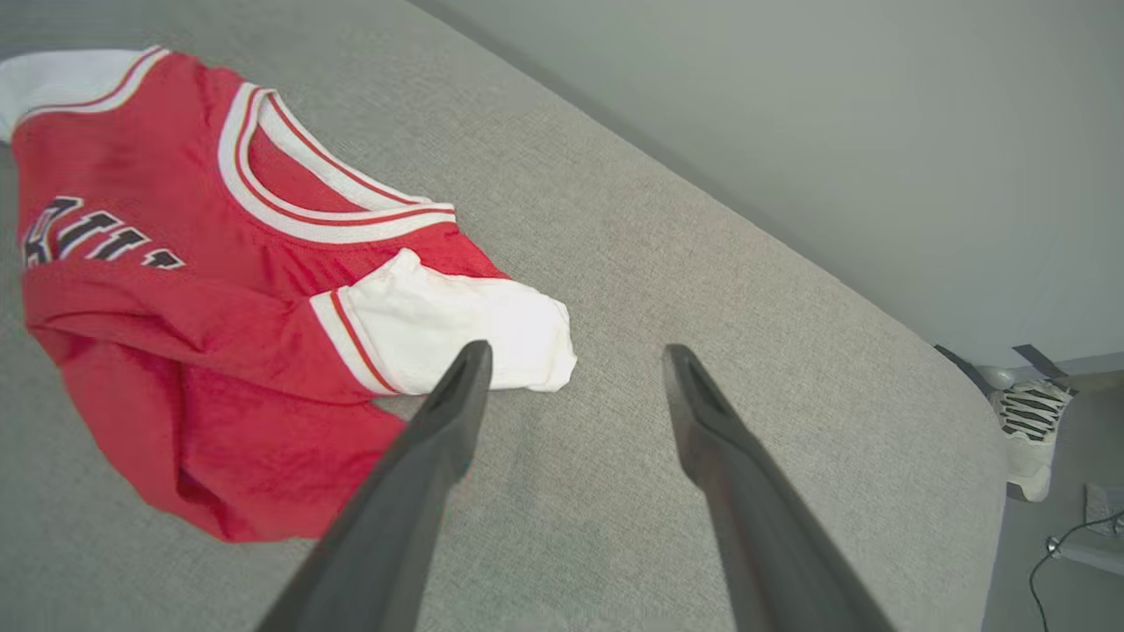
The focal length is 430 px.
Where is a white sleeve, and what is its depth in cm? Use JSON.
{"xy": [399, 321], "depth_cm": 23.2}
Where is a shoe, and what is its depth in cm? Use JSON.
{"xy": [1032, 402], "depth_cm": 59.9}
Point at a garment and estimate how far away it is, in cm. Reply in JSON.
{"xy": [294, 308], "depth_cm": 21.6}
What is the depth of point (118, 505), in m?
0.22
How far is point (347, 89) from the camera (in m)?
0.30
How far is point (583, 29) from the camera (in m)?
0.48
